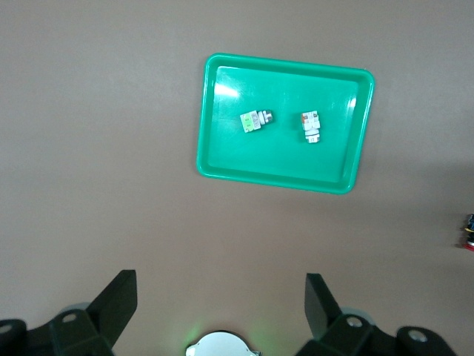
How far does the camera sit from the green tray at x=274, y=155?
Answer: Approx. 24.6 inches.
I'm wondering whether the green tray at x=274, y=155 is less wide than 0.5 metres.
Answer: Yes.
